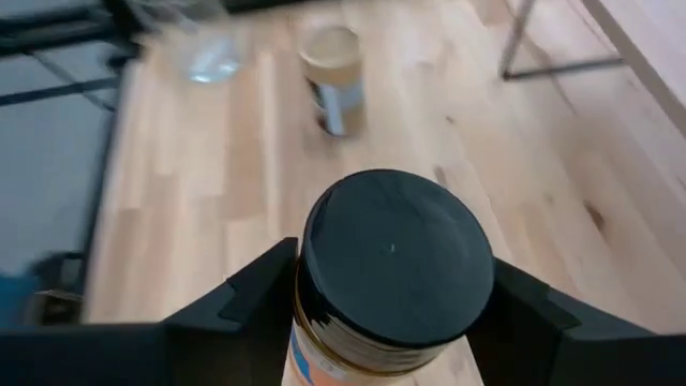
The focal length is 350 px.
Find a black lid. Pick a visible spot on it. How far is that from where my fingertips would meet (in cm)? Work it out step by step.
Where the fingertips would meet: at (378, 255), depth: about 10.9 cm
Black lid: at (399, 256), depth: about 7.5 cm
Ahead = object depth - fingertip depth = 7.5 - 10.9 = -3.4 cm
Right of the fingertips: about 0.1 cm
Down from the fingertips: about -0.5 cm
Straight-line distance = sqrt(ahead^2 + right^2 + down^2) = sqrt((-3.4)^2 + 0.1^2 + (-0.5)^2) = 3.4 cm
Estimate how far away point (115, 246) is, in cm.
36.2
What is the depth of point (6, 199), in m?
1.380
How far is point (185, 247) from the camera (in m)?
0.354
